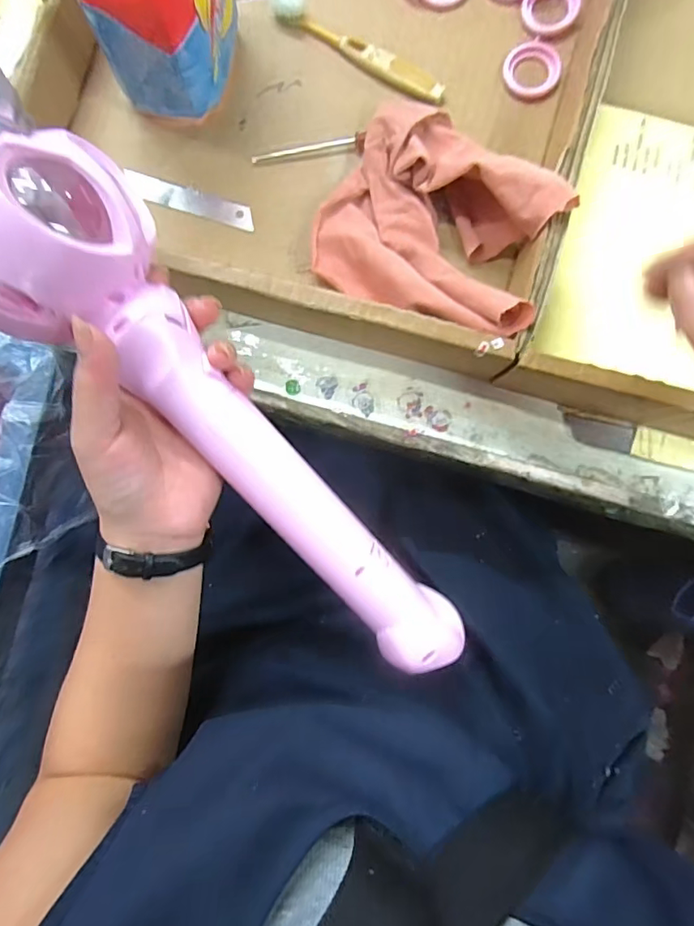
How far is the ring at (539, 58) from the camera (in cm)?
36.1
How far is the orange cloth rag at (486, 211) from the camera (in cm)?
33.3
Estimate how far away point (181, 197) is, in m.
0.370
